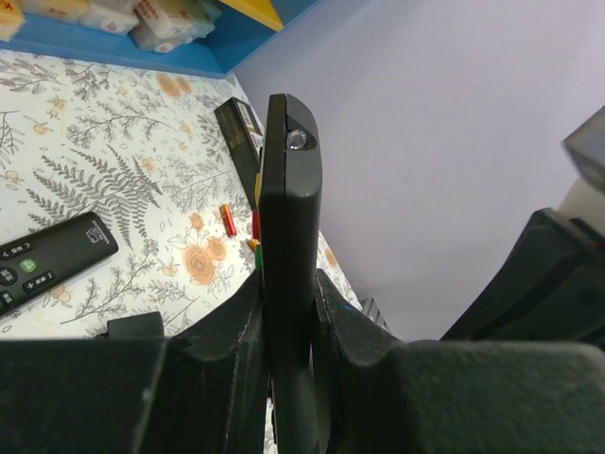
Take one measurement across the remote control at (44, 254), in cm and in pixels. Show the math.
Real span ~ 3.7 cm
Edge pixels: (33, 234), (60, 282)
Span in pixels = sqrt((60 - 33)**2 + (282 - 234)**2) = 55 px
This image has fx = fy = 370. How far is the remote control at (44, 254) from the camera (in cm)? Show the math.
Depth = focal length * real span / span in pixels = 370 * 3.7 / 55 = 24.9 cm
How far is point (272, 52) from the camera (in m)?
0.728
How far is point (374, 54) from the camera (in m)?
0.669
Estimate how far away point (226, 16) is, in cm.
61.1
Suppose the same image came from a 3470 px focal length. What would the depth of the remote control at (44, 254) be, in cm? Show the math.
Depth = focal length * real span / span in pixels = 3470 * 3.7 / 55 = 233.4 cm
